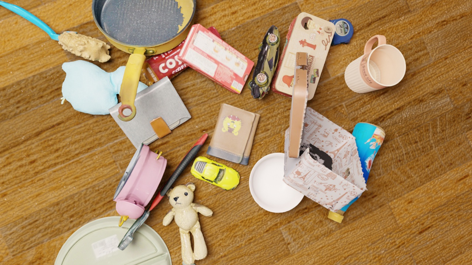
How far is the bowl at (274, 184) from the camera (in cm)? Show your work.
Edges: (260, 158), (286, 211)
True size: about 12.2 cm
Size in pixels = sqrt((286 - 260)^2 + (211 - 158)^2) = 59 px
Focal length: about 340 px
Depth = focal length * true size / size in pixels = 340 * 12.2 / 59 = 70.3 cm
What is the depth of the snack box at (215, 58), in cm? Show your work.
Edges: (185, 39), (246, 79)
True size: about 14.6 cm
Size in pixels = sqrt((246 - 185)^2 + (79 - 39)^2) = 73 px
Depth = focal length * true size / size in pixels = 340 * 14.6 / 73 = 68.0 cm
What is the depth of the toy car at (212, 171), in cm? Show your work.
Edges: (192, 164), (239, 182)
True size: about 10.4 cm
Size in pixels = sqrt((239 - 192)^2 + (182 - 164)^2) = 50 px
Depth = focal length * true size / size in pixels = 340 * 10.4 / 50 = 70.7 cm
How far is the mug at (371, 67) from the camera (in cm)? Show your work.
Edges: (396, 47), (354, 92)
True size: about 13.0 cm
Size in pixels = sqrt((396 - 354)^2 + (92 - 47)^2) = 62 px
Depth = focal length * true size / size in pixels = 340 * 13.0 / 62 = 71.3 cm
